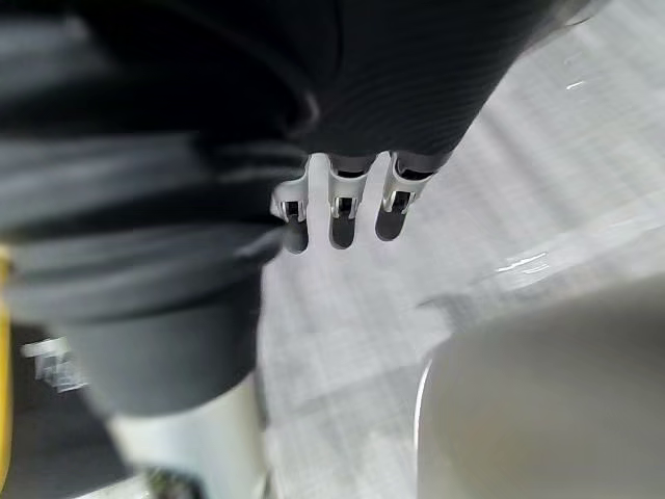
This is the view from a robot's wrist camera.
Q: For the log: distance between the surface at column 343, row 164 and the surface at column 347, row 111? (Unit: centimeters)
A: Around 5.4 centimeters.
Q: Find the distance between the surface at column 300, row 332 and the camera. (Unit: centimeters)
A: About 59.0 centimeters from the camera.
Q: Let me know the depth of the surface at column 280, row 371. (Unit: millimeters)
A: Estimated at 579 millimeters.
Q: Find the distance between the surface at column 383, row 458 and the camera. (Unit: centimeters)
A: Somewhere near 48.3 centimeters.
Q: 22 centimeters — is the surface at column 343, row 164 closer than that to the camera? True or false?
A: True.
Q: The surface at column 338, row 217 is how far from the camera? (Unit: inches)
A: The camera is 6.2 inches from the surface at column 338, row 217.
